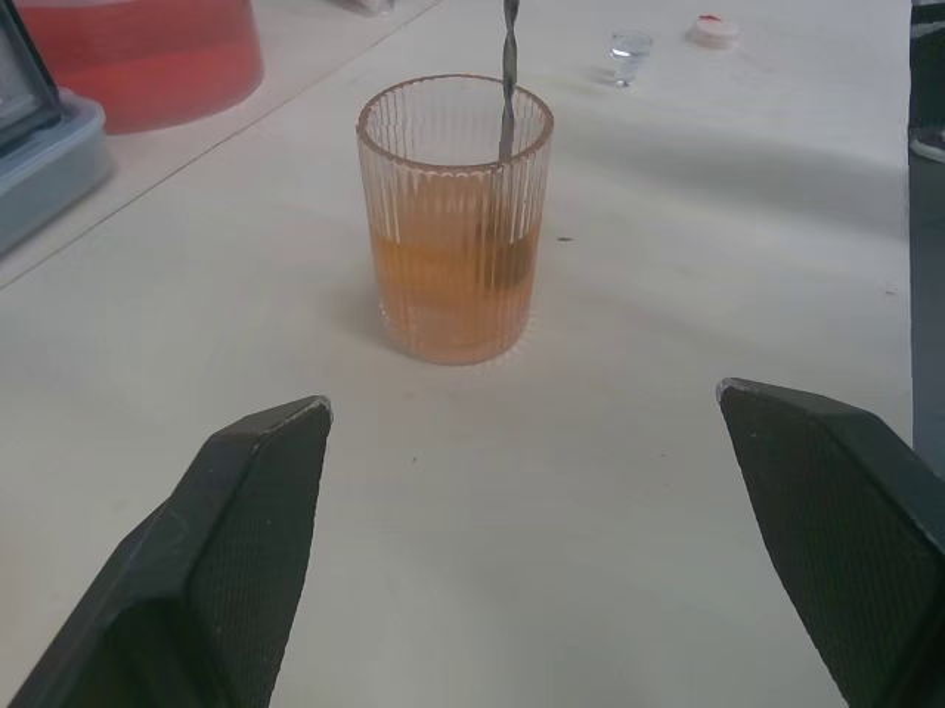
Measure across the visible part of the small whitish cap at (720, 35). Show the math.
True size ≈ 3.7 cm
Opposite edges: (694, 25), (737, 42)
Size in pixels = √((737 − 694)² + (42 − 25)²) = 46 px
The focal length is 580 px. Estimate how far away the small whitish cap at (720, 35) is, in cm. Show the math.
Distance from the camera = focal length × true size / size in pixels = 580 × 3.7 / 46 = 46.7 cm
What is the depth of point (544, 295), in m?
0.28
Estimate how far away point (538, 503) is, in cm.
20.7
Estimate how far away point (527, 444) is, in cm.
22.3
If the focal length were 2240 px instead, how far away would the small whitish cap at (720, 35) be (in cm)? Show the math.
Distance from the camera = focal length × true size / size in pixels = 2240 × 3.7 / 46 = 180.2 cm
